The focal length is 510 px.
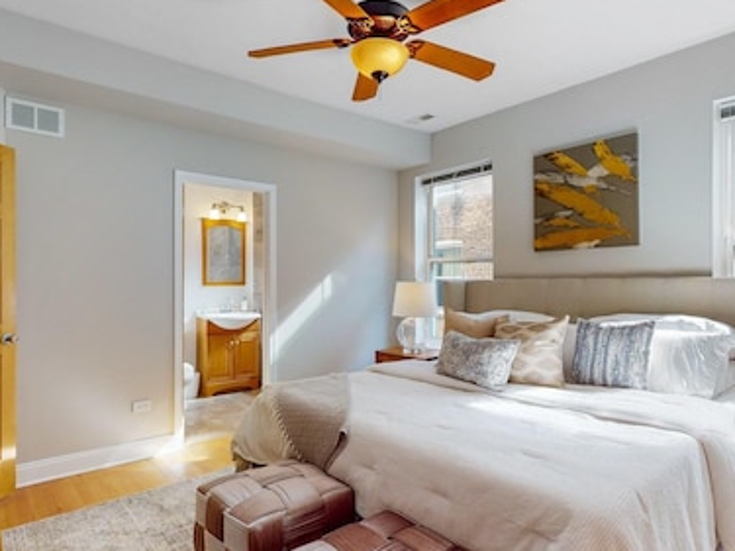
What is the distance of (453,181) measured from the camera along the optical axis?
4.77 meters

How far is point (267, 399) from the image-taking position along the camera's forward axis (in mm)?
2728

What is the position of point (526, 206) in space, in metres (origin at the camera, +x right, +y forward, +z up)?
(1.28, 4.05, 0.55)

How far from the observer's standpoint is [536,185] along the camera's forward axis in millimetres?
3944

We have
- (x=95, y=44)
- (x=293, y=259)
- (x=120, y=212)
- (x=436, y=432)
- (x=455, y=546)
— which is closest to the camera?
(x=455, y=546)

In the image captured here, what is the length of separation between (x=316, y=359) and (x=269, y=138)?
1976 mm

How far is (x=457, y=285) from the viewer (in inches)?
177

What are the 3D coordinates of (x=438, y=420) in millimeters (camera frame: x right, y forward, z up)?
(303, 2140, -613)

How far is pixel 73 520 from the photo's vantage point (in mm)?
2731

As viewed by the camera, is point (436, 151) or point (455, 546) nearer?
point (455, 546)

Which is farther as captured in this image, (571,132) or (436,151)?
(436,151)

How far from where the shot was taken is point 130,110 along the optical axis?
3.52m

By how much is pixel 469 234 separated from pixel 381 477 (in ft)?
10.2

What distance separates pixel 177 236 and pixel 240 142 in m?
0.93

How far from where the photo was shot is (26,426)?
10.7 feet

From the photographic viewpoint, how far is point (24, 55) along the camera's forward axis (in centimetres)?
282

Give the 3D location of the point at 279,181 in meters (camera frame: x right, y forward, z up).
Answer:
(-0.75, 4.41, 0.81)

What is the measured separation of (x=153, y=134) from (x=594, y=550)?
3.69 m

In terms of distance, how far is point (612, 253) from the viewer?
3477 millimetres

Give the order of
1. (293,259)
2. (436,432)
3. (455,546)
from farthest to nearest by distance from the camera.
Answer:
(293,259)
(436,432)
(455,546)

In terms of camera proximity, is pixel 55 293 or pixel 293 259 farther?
pixel 293 259

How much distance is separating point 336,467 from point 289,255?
2594 mm

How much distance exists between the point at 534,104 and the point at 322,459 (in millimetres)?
3149
